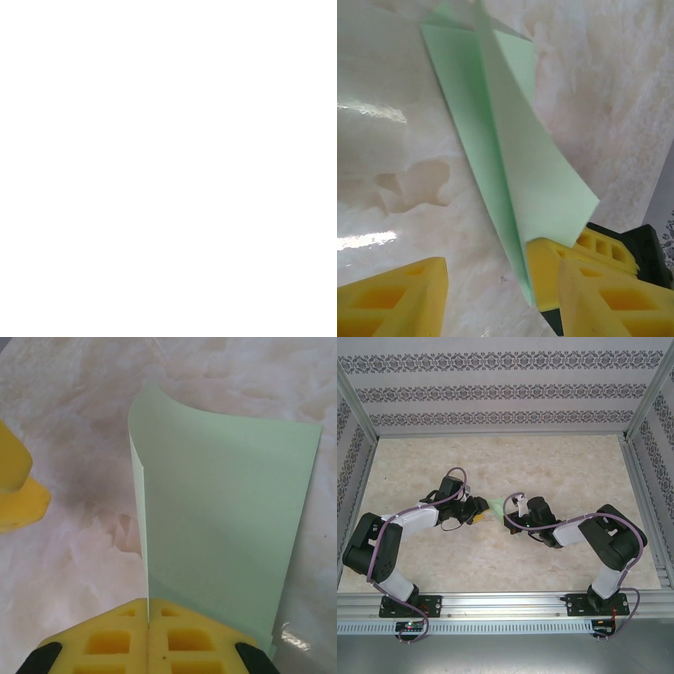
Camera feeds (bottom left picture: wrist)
Tell me whether the folded green paper sheet at (225,512) is left or right of the end effector.
right
wrist view, how much up or down to line the jaws with the folded green paper sheet at (225,512) (millimeters)?
12 up
Does the TCP fall short of the folded green paper sheet at (225,512) after 96 mm along its heading? (yes/no)
No
